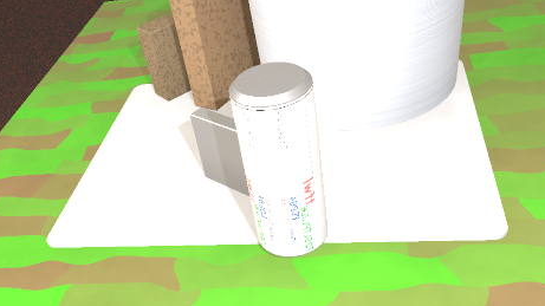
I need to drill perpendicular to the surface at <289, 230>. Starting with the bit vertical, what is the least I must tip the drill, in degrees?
90

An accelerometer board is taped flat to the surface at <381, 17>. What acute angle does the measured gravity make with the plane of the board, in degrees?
2

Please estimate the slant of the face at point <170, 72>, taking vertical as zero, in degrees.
0

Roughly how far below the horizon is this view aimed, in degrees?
34

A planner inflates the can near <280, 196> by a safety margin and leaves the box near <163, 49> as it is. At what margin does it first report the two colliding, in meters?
0.25

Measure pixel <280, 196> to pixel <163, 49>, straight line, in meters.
0.30

